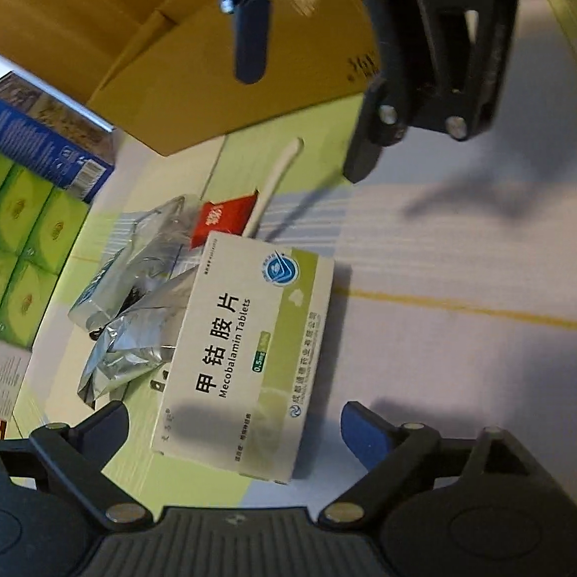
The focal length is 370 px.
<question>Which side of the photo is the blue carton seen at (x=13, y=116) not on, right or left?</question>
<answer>right</answer>
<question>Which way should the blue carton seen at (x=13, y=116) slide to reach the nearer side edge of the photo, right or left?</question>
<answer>left</answer>
